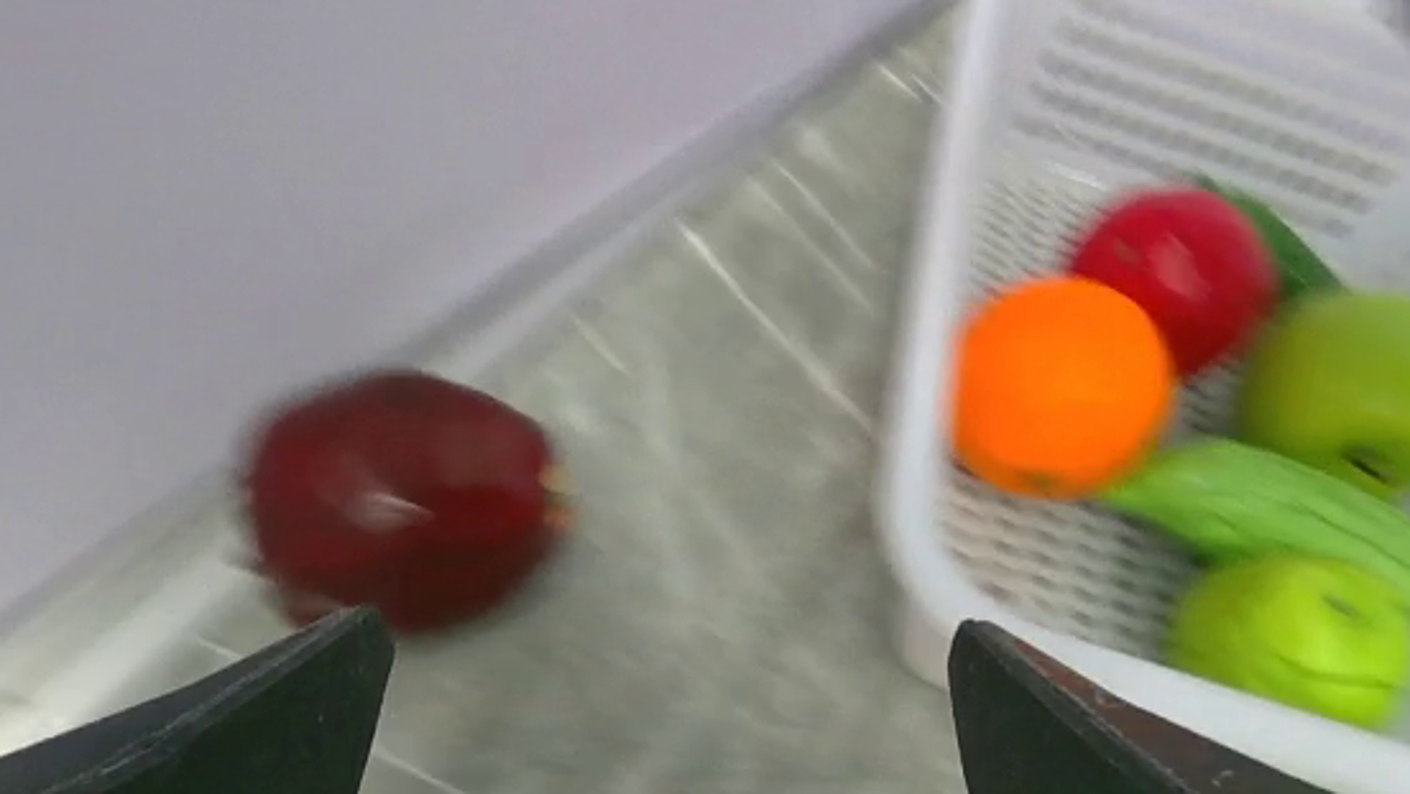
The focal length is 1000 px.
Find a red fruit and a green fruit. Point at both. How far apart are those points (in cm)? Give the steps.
Red fruit: pixel (1176, 251), depth ~ 35.6 cm
Green fruit: pixel (1311, 634), depth ~ 28.7 cm
Difference across the image ~ 13.0 cm
Depth difference = 35.6 - 28.7 = 6.9 cm
Distance = sqrt(difference across the image**2 + depth difference**2) = sqrt(13.0**2 + 6.9**2) = 14.7 cm
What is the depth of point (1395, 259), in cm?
45.3
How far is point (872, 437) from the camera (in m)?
0.380
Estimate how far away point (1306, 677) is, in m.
0.285
